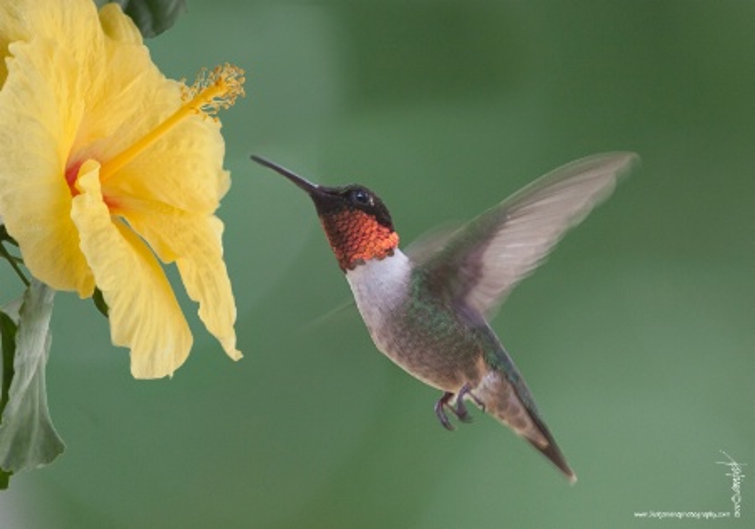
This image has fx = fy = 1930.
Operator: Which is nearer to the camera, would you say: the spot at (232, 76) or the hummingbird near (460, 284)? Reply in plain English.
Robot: I'd say the spot at (232, 76).
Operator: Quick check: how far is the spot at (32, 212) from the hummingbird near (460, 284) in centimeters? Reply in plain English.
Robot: It comes to 13.1 centimeters.
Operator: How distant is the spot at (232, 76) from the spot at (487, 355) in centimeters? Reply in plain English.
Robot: I get 9.7 centimeters.
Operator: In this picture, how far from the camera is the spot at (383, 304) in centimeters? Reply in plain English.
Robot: Maybe 38.7 centimeters.
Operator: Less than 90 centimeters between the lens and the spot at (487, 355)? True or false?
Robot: true
